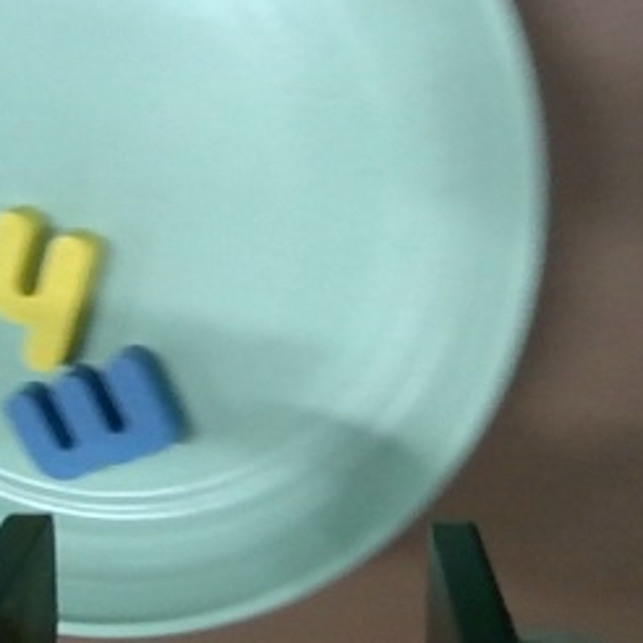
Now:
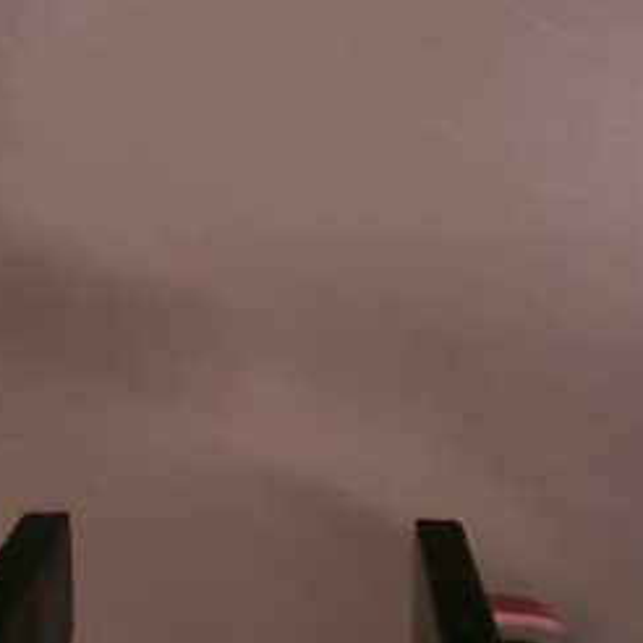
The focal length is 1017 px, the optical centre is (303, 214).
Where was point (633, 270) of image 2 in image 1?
out of view
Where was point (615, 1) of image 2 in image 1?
out of view
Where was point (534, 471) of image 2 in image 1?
out of view
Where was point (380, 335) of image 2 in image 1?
out of view
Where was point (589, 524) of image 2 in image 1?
out of view
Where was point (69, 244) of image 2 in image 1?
out of view
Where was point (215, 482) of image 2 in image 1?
out of view
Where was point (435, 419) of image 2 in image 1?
out of view
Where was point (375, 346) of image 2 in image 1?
out of view
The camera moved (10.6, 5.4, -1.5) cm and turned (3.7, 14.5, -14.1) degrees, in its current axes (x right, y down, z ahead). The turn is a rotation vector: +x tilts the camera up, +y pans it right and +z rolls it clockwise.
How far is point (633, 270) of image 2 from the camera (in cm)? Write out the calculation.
Same point in image 1: out of view, so can't triangulate
Depth ≈ 24.5 cm
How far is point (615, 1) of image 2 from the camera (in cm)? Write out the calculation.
Same point in image 1: out of view, so can't triangulate
Depth ≈ 23.5 cm
